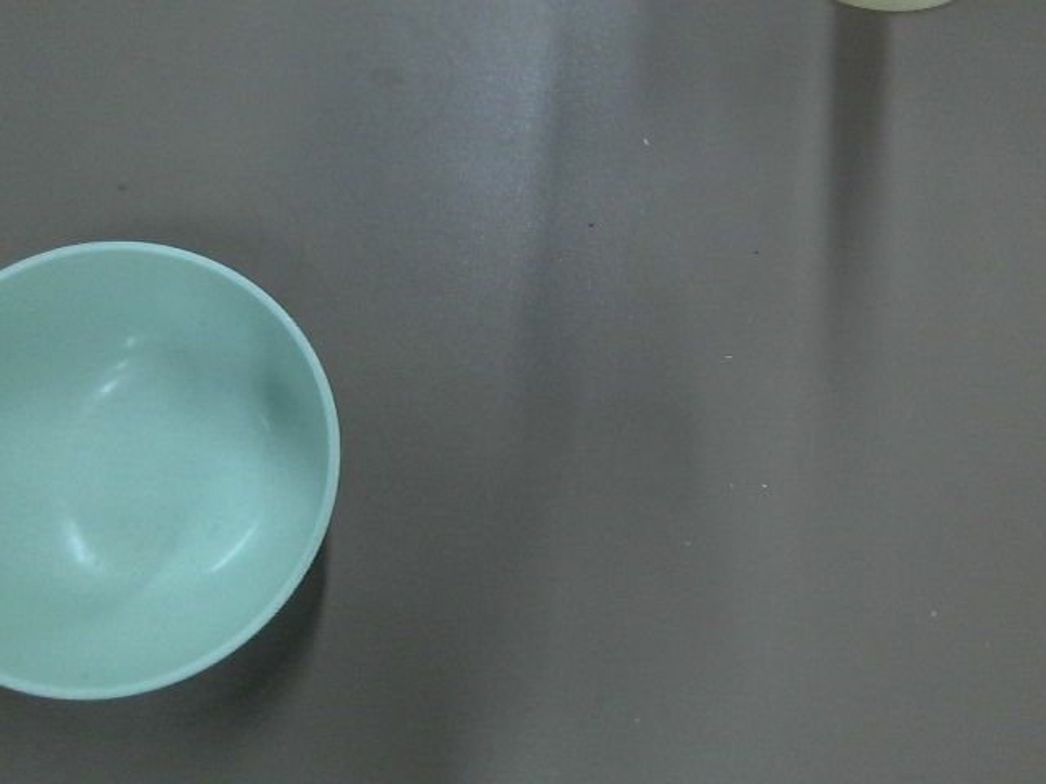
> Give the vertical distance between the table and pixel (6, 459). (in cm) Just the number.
2.0
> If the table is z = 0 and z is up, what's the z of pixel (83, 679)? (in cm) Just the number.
5.3
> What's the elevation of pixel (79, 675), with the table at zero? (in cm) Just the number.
5.1
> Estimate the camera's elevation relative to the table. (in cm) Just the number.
29.1
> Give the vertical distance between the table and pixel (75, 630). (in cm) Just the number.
2.7
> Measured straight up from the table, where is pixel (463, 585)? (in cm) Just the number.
0.0
